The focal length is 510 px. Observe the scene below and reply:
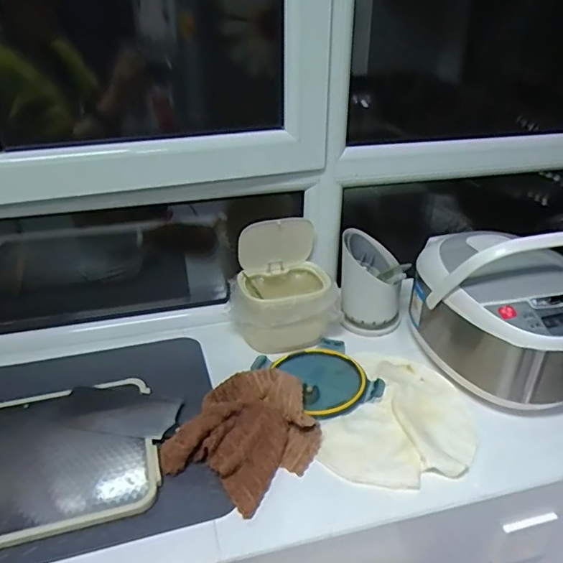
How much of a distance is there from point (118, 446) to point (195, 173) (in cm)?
42.2

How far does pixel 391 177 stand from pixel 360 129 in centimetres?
116.4

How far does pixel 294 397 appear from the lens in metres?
0.727

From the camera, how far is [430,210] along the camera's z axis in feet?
4.068

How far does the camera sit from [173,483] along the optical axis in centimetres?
66.4

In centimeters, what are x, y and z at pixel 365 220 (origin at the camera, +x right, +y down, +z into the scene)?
(18.6, -13.7, 113.9)

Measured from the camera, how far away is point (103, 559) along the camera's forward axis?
0.582 metres

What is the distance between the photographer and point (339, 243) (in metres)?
0.967

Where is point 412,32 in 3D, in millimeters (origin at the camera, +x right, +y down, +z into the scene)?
(478, -908, 1863)

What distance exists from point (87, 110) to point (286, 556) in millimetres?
1347

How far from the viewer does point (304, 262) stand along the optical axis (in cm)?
95.5

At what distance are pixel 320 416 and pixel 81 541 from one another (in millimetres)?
350

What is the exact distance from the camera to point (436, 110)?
2.185 m

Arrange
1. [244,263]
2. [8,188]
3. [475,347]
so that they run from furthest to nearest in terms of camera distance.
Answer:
1. [244,263]
2. [475,347]
3. [8,188]

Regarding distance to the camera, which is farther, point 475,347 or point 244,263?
point 244,263

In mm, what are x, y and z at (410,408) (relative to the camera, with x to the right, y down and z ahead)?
(193, 191, 765)

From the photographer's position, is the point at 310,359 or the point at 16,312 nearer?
the point at 310,359

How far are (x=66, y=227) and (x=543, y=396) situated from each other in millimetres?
1120

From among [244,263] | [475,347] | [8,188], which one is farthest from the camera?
[244,263]

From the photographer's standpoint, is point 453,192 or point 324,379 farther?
point 453,192

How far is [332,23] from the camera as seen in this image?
764 mm

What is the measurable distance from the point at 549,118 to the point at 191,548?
8.421 ft

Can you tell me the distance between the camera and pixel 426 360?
873mm
